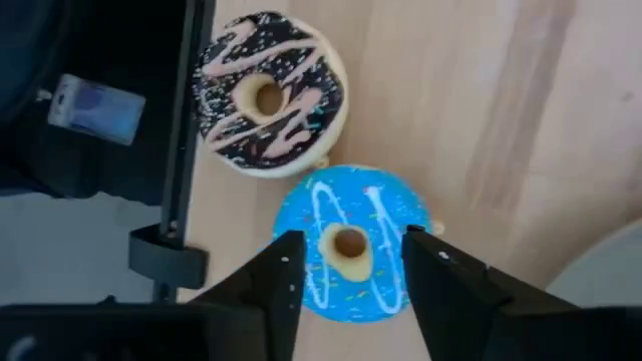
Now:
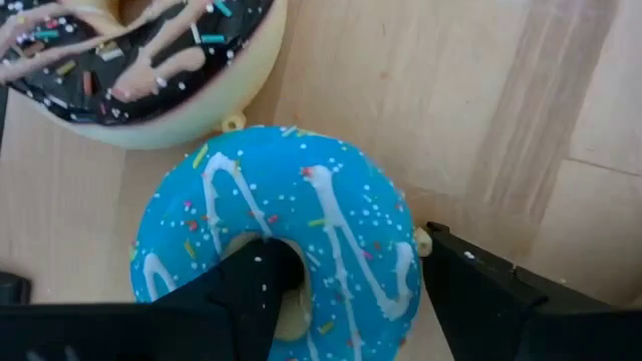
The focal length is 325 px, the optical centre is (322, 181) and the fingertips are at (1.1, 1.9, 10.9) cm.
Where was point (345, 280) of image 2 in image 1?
[390, 246]
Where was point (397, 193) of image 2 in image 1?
[417, 198]
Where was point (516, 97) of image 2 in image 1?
[492, 136]
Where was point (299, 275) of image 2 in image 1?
[363, 246]
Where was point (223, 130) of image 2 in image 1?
[316, 166]
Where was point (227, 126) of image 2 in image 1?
[318, 164]
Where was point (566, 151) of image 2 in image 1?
[528, 168]
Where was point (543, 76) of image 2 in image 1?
[509, 121]
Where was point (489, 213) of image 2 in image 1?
[479, 207]
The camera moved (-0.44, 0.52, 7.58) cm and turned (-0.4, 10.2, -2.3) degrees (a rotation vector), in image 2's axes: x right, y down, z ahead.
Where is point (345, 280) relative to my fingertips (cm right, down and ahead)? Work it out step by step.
In image 1: (390, 246)
Lens distortion: small
Corrected for the turn = (390, 246) rotated by (0.4, -10.2, 2.3) degrees = (329, 244)
Disparity in y = 244 - 280 = -36 px
Pixels from centre = 244 - 181 = 63 px
Depth = (focal length * move down - pixels from centre * move ahead) / disparity = (325 * 0.52 - 63 * 7.58) / (-36) = (169 - 477.54) / (-36) = -308.54 / (-36) = 8.6 cm
Right of the camera = (x - centre x) * depth / focal length = (345 - 322) * 8.6 / 325 = 0.6 cm
Down from the camera = (y - centre y) * depth / focal length = (280 - 181) * 8.6 / 325 = 2.6 cm
Offset = (right, down, depth) - fingertips = (0.6, 2.6, 8.6) - (1.1, 1.9, 10.9) = (-0.5, 0.7, -2.3) cm
Between the fingers? yes
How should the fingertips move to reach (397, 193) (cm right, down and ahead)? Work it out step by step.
In image 1: (417, 198)
Lens distortion: small
Corrected for the turn = (417, 198) rotated by (0.4, -10.2, 2.3) degrees = (356, 198)
Disparity in x = 356 - 397 = -41 px
Pixels from centre = 356 - 322 = 34 px
Depth = (focal length * move right - pixels from centre * move ahead) / disparity = (325 * (-0.44) - 34 * 7.58) / (-41) = (-143 - 257.72) / (-41) = -400.72 / (-41) = 9.8 cm
Right of the camera = (x - centre x) * depth / focal length = (397 - 322) * 9.8 / 325 = 2.3 cm
Down from the camera = (y - centre y) * depth / focal length = (193 - 181) * 9.8 / 325 = 0.4 cm
Offset = (right, down, depth) - fingertips = (2.3, 0.4, 9.8) - (1.1, 1.9, 10.9) = (1.2, -1.5, -1.1) cm
Between the fingers? maybe
